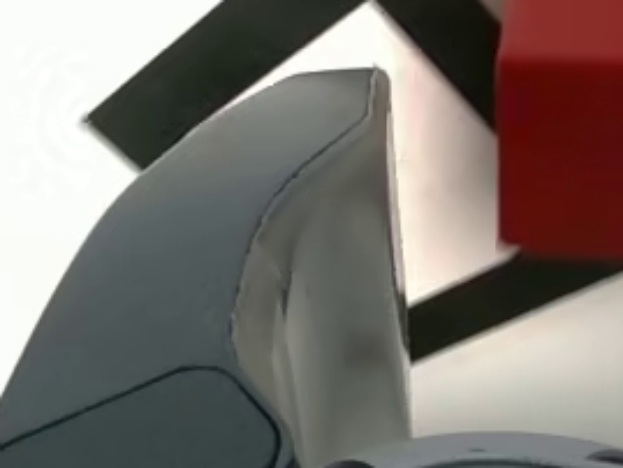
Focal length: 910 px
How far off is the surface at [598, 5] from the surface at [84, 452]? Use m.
0.108 m or so.
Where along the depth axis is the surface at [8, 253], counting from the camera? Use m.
It's roughly 0.262 m from the lens.
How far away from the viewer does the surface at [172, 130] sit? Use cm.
Somewhere near 21.4 cm.
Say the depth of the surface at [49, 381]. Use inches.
Approximately 3.2 in.
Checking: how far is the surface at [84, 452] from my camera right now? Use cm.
Maybe 7.3 cm.
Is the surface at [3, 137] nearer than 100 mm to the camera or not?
No
